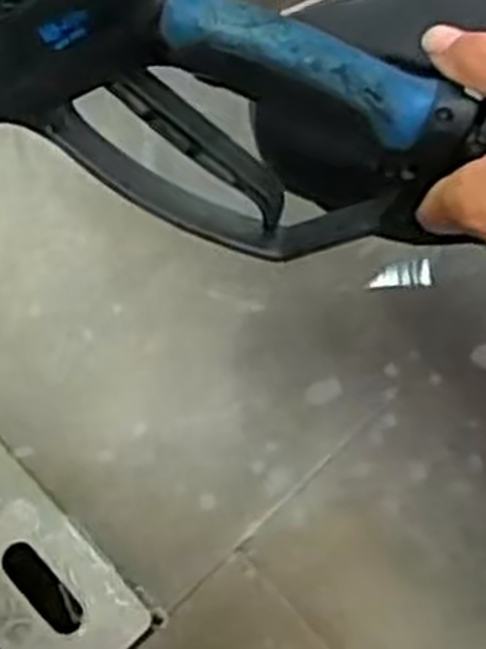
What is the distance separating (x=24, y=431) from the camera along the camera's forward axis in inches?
31.08

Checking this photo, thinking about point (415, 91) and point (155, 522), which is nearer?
point (415, 91)

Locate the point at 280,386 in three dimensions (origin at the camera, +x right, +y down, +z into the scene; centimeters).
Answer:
(2.7, 4.6, 80.4)

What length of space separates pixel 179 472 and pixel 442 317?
0.239m

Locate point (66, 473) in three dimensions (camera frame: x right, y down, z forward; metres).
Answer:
(-0.132, 0.111, 0.779)

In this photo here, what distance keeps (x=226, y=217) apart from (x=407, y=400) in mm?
370

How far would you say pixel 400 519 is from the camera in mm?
765

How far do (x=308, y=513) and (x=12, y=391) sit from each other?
242 millimetres

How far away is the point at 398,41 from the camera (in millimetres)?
548

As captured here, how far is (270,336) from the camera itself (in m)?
0.817

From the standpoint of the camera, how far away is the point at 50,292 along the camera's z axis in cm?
83.1

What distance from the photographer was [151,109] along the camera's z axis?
429 millimetres

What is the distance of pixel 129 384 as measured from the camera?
80.6cm

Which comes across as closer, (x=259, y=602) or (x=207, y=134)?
(x=207, y=134)

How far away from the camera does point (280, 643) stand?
29.01 inches

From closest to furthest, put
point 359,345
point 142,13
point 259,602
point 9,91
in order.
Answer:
point 142,13 < point 9,91 < point 259,602 < point 359,345

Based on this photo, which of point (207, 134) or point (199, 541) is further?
point (199, 541)

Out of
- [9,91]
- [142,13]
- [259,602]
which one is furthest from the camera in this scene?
[259,602]

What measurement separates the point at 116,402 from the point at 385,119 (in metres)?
0.448

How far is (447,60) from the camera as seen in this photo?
0.397 metres

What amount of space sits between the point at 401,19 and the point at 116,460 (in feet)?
1.284

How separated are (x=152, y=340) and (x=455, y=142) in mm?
449

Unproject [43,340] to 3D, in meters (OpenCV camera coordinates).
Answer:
(-0.158, 0.013, 0.817)
